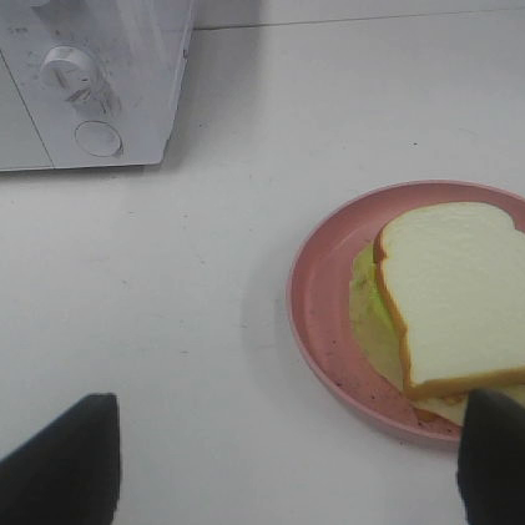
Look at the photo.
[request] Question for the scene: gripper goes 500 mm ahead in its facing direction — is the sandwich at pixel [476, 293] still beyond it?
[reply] No
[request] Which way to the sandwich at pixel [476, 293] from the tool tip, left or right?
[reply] Right
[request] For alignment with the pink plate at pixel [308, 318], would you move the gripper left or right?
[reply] Right
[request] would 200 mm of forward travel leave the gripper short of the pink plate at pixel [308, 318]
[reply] Yes
